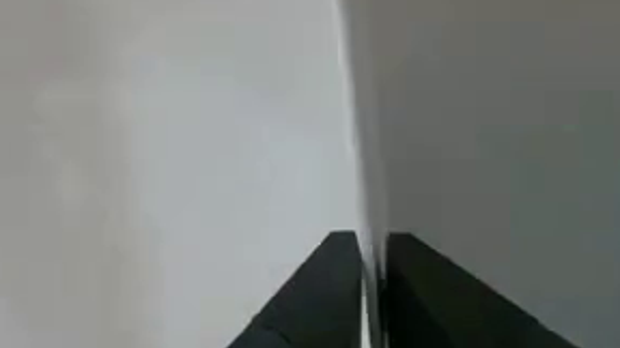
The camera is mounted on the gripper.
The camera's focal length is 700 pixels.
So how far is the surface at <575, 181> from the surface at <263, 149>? 3.5 inches.
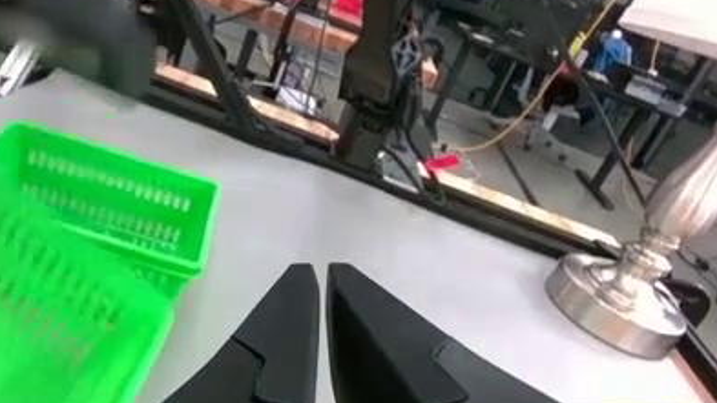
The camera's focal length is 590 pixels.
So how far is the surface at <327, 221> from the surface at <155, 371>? 10.7 inches.
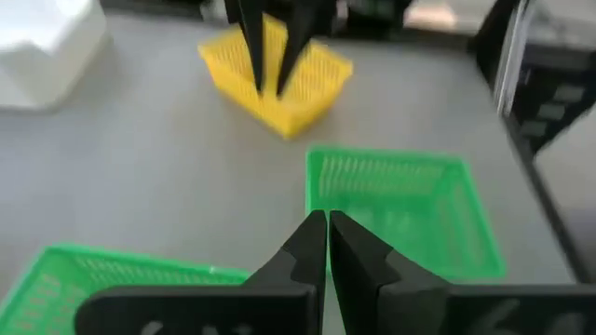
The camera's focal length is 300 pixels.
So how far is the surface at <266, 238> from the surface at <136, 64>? 11.4 inches.
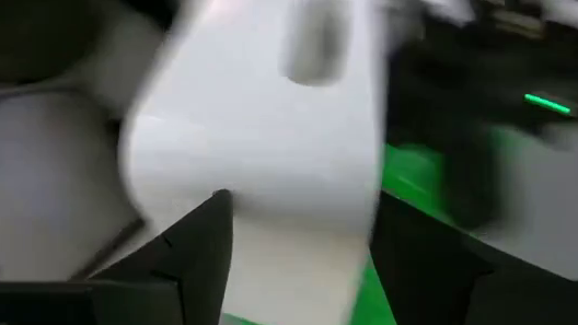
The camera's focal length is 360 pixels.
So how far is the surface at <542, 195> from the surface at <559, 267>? 3.1 inches.
